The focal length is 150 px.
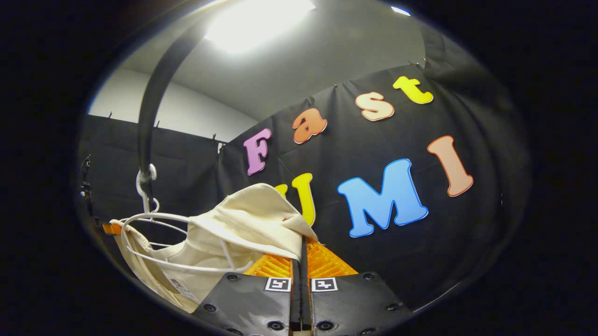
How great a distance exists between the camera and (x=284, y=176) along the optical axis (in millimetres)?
802

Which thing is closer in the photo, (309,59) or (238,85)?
(309,59)

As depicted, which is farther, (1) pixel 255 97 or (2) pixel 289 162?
(1) pixel 255 97

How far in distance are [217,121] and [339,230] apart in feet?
7.258

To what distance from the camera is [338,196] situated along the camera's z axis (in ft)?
2.029

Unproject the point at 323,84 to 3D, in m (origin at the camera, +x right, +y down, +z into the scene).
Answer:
(0.323, -1.416, 1.789)

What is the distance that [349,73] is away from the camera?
152.9 cm

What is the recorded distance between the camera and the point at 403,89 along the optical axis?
548mm

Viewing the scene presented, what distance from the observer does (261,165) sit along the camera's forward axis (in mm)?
920

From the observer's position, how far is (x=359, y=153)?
620mm

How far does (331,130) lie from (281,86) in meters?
1.638

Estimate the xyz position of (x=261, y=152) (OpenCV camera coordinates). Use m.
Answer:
(-0.261, -0.144, 0.954)

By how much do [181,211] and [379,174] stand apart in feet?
3.966

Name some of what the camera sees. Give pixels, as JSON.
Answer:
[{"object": "hanger", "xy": [160, 216]}, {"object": "black rail", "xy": [152, 103]}, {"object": "garment", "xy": [247, 222]}]

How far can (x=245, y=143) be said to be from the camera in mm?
1080

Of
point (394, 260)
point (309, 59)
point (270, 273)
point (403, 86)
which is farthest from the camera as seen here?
point (309, 59)

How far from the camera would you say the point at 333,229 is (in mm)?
584

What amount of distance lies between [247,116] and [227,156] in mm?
1571
